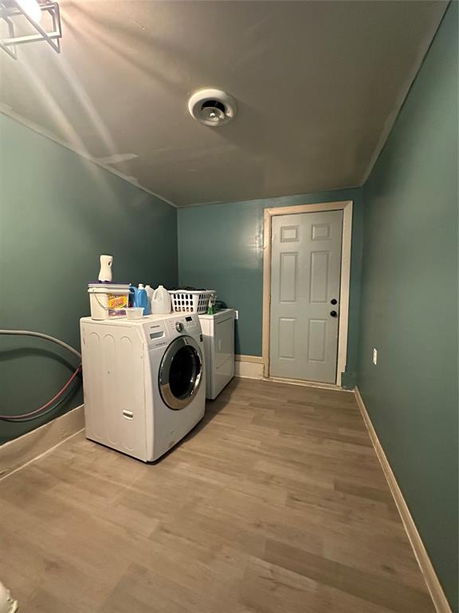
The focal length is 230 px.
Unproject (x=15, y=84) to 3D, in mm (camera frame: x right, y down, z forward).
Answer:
(-1075, -1115, 1153)

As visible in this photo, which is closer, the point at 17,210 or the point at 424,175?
the point at 424,175

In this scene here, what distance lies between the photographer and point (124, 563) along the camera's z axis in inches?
36.3

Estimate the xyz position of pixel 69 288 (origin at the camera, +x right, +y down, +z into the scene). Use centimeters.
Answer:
(-119, -13, 171)

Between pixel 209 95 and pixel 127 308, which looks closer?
pixel 209 95

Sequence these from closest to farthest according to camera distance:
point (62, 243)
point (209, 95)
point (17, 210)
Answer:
point (209, 95) < point (17, 210) < point (62, 243)

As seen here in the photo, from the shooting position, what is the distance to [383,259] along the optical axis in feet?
5.00

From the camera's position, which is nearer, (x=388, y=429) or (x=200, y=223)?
(x=388, y=429)

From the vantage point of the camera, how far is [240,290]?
2799 mm

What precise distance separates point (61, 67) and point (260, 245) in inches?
79.3

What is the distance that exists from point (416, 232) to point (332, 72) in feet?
2.75

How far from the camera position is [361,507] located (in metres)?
1.16

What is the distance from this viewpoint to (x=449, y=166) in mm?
794

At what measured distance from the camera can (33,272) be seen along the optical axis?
58.3 inches

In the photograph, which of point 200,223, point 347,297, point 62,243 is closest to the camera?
point 62,243

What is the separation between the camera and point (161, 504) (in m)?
1.17

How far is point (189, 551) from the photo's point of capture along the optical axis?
96 cm

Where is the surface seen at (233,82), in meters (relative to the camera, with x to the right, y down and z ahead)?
(0.02, -1.10, 1.12)

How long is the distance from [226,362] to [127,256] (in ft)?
4.87

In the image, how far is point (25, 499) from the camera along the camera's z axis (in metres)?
1.20

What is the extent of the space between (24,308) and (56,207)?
72 cm

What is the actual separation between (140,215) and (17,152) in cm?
103

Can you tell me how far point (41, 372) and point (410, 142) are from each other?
252cm
